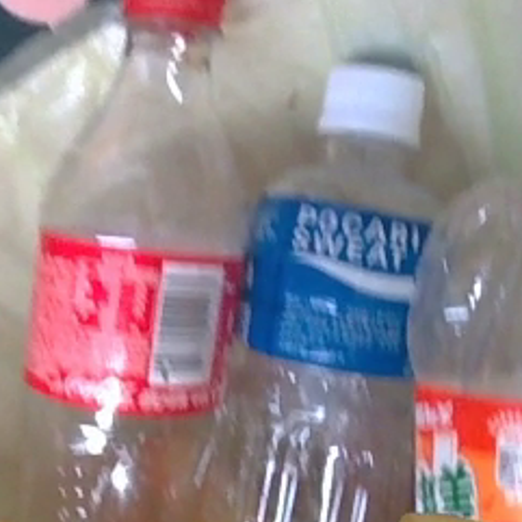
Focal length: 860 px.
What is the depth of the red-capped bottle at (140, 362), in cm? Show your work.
True size ≈ 5.5 cm
Opposite edges: (29, 350), (221, 371)
Apparent size = √((221 − 29)² + (371 − 350)²) = 193 px
Distance = focal length × true size ÷ apparent size = 860 × 5.5 ÷ 193 = 24.5 cm
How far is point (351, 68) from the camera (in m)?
0.26
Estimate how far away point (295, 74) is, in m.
0.27
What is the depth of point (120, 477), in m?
0.24
